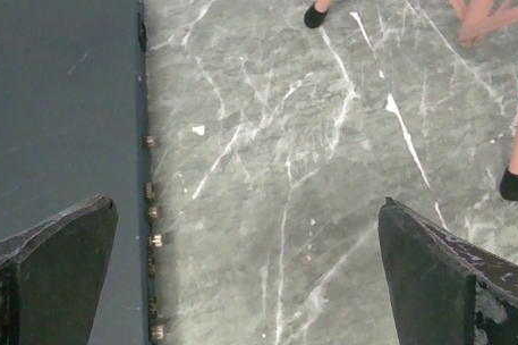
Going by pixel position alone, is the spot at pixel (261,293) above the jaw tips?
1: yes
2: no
2
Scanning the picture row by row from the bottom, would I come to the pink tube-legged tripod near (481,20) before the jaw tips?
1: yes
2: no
2
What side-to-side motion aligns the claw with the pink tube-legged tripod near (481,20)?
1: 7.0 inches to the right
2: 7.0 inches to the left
1
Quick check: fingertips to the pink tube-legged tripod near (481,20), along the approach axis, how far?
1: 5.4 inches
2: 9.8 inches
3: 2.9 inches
2
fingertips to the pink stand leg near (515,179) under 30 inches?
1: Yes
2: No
1
